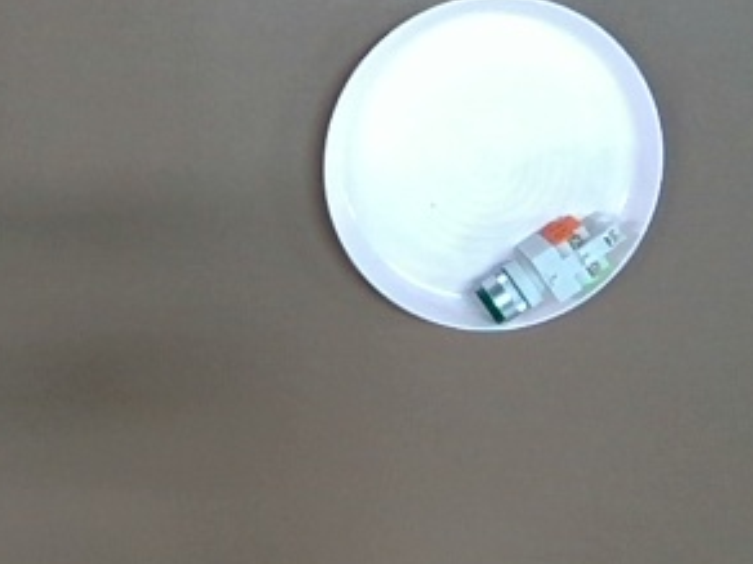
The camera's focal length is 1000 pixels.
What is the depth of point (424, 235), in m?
0.574
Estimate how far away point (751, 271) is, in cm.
57.6
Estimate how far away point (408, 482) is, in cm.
60.5
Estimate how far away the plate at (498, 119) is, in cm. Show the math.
Real size: about 18.8 cm
Edge pixels: (326, 163), (661, 163)
Size in pixels = 661 - 326 = 335 px
Depth = focal length * real size / size in pixels = 1000 * 18.8 / 335 = 56.1 cm
